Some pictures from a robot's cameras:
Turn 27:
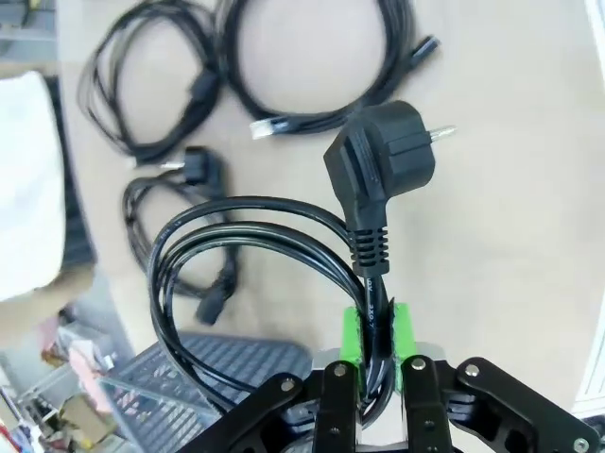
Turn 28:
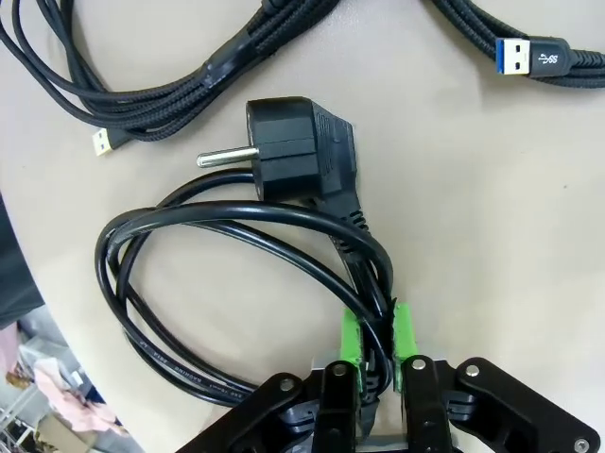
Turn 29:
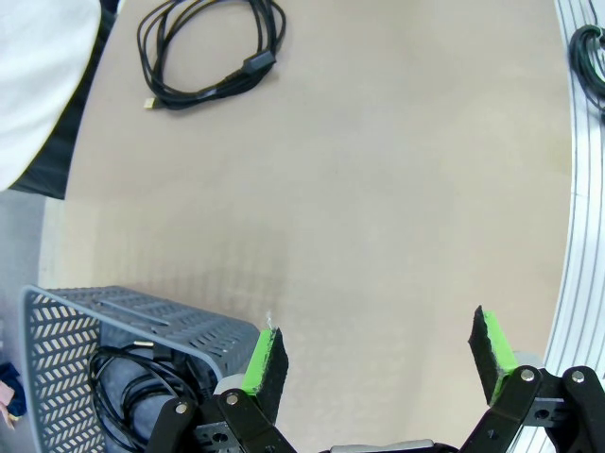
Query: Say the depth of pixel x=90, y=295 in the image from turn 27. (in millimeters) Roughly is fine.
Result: 1976
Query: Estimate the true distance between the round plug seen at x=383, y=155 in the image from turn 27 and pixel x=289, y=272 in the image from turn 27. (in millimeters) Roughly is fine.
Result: 222
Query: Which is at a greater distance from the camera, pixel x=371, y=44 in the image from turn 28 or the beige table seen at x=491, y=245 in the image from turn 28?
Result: beige table seen at x=491, y=245 in the image from turn 28
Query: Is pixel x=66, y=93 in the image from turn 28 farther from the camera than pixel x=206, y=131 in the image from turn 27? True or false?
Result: false
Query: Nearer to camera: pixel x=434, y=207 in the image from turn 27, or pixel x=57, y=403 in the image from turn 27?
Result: pixel x=434, y=207 in the image from turn 27
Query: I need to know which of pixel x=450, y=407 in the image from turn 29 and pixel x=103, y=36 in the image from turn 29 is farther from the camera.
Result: pixel x=103, y=36 in the image from turn 29
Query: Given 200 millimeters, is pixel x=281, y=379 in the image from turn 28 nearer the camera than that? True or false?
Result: true
